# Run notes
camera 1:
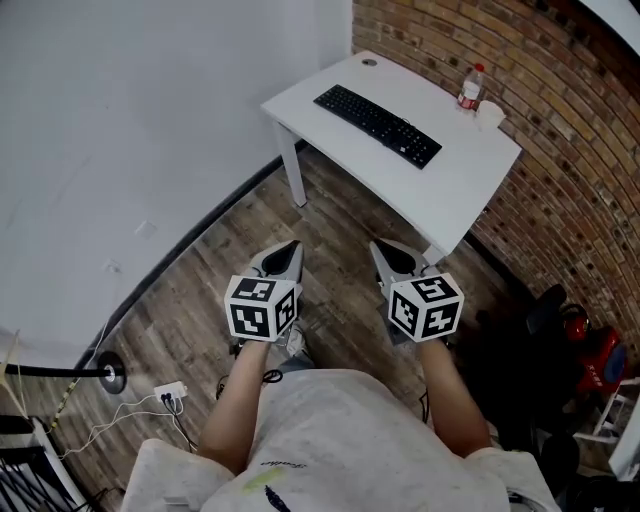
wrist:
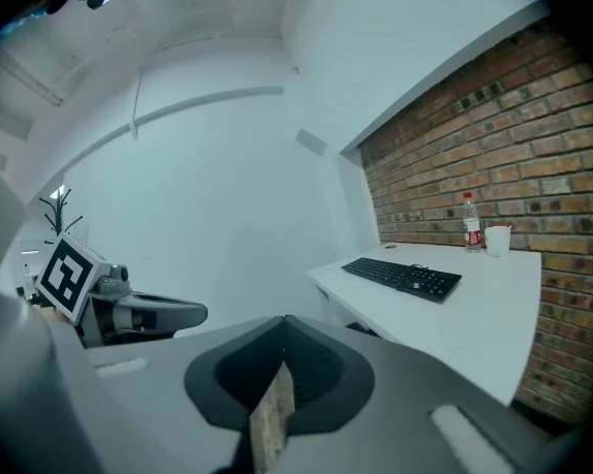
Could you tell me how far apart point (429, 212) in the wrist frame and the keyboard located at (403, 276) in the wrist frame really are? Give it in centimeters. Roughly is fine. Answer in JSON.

{"estimate_cm": 46}

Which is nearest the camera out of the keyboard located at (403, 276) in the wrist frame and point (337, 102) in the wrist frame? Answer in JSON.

{"estimate": "keyboard located at (403, 276) in the wrist frame"}

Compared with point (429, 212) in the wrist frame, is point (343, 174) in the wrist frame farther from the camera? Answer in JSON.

{"estimate": true}

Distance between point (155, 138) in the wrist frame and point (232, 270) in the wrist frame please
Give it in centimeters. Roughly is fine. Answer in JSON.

{"estimate_cm": 121}

